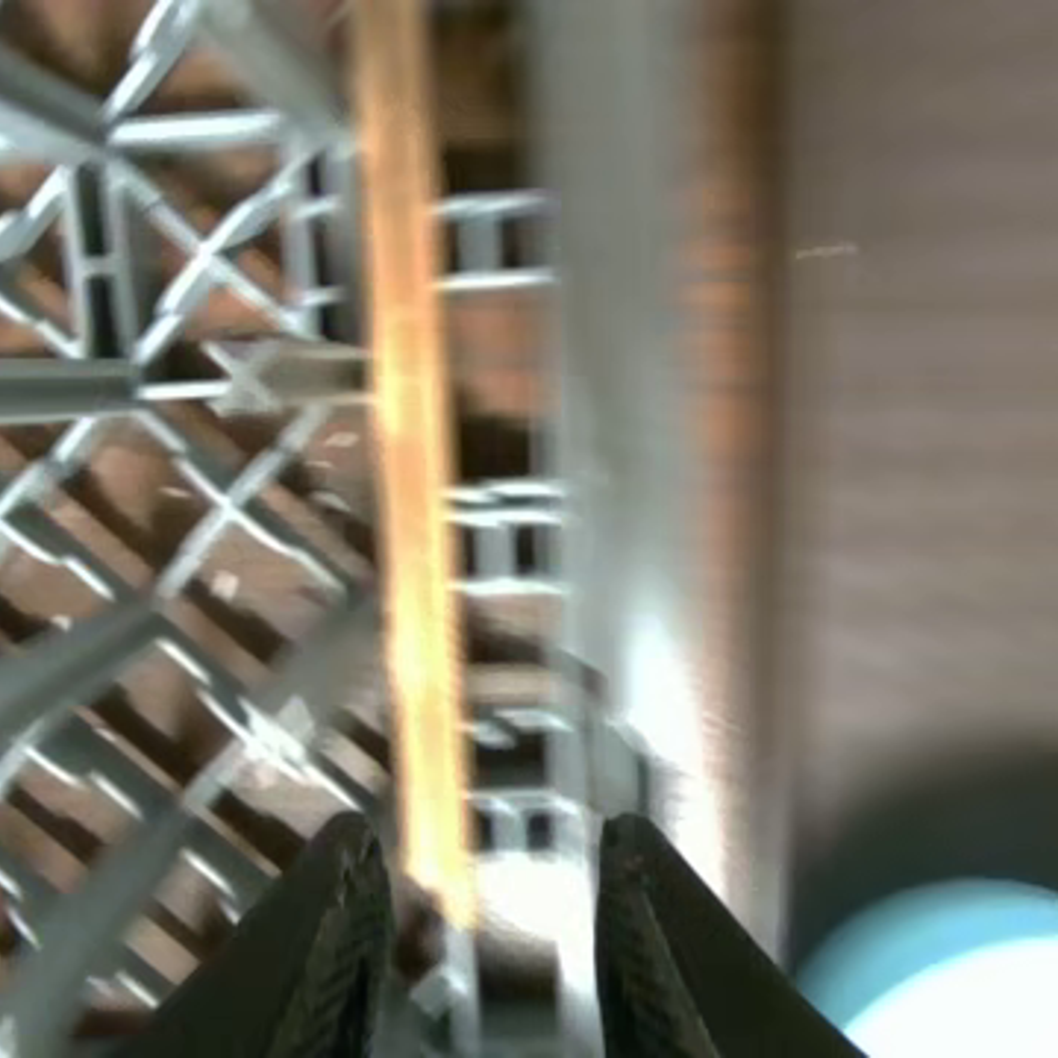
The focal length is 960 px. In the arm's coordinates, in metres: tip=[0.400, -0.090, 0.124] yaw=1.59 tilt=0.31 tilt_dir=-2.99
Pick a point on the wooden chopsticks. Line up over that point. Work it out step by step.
Wooden chopsticks: at (409, 530)
Spot straight below the gripper: (493, 607)
Offset right in the picture ≈ -0.017 m
Offset up in the picture ≈ 0.018 m
Picture right, in the arm's axes = (cos(yaw), sin(yaw)) = (cos(1.59), sin(1.59)) = (-0.019, 1.000)
Picture up, in the arm's axes = (-sin(yaw), cos(yaw)) = (-1.000, -0.019)
Move = offset right * picture right + offset up * picture up = -0.017 * (-0.019, 1.000) + 0.018 * (-1.000, -0.019) = (-0.018, -0.017) m
New position = tip + move = (0.400, -0.090) + (-0.018, -0.017) = (0.382, -0.107) m
Distance to move = sqrt((-0.018)^2 + (-0.017)^2) = 0.025 m
Lined up before the move (within 0.02 m)? 0.025 >= 0.02, so no
